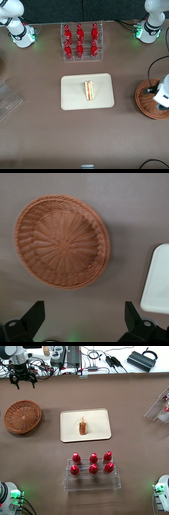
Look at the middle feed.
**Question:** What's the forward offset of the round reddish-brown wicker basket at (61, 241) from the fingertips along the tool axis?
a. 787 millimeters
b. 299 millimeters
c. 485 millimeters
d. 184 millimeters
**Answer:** b

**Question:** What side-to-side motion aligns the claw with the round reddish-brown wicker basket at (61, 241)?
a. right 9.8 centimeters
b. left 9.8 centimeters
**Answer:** b

